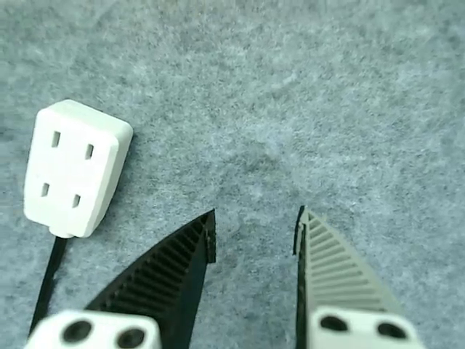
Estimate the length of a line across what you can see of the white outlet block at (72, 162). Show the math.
Physical size: about 5.8 cm
Edge pixels: (51, 233), (90, 107)
Size in pixels = sqrt((90 - 51)^2 + (233 - 107)^2) = 132 px
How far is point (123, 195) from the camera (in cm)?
14.8
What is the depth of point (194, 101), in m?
0.135
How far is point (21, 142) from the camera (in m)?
0.140
